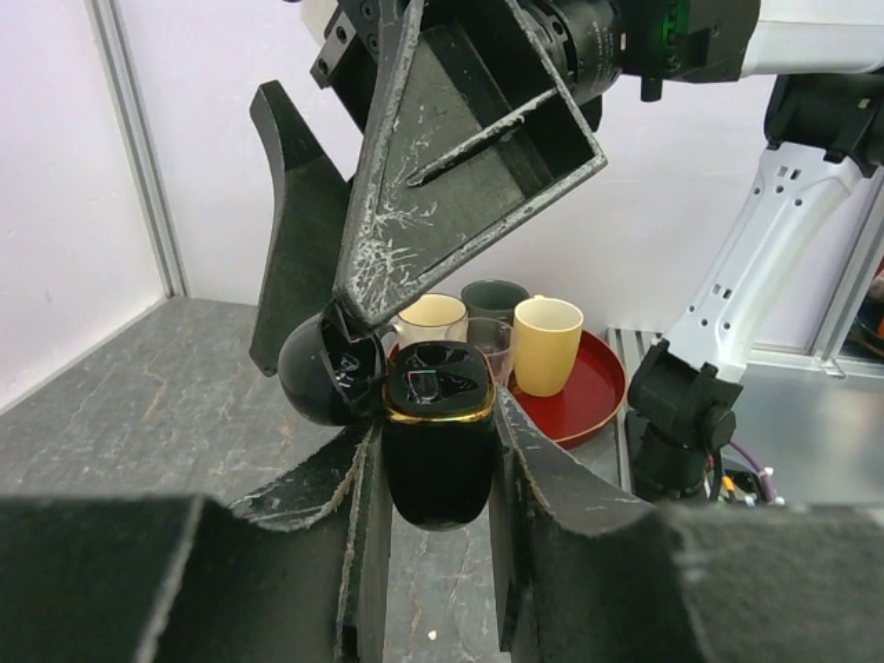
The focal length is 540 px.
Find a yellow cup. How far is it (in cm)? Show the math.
Pixel: (547, 323)
Edges: (534, 394), (553, 299)
Apparent span = sqrt((553 - 534)**2 + (394 - 299)**2) = 97 px
Real span ~ 11.8 cm
Depth = focal length * real span / apparent span = 540 * 11.8 / 97 = 65.7 cm
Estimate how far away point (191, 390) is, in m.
0.670
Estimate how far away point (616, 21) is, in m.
0.237
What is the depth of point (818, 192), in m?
0.405
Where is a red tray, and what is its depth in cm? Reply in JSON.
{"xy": [572, 415], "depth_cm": 64.1}
